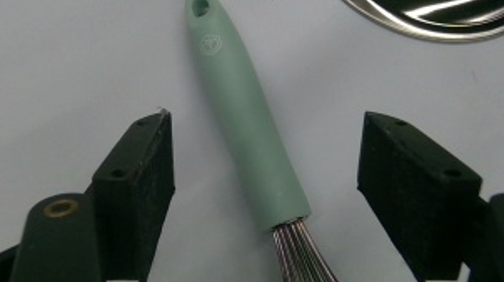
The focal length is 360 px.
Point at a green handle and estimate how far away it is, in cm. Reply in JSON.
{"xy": [266, 172], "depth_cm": 14.1}
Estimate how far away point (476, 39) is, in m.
0.19
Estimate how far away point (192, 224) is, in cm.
15.9
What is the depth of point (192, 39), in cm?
17.2
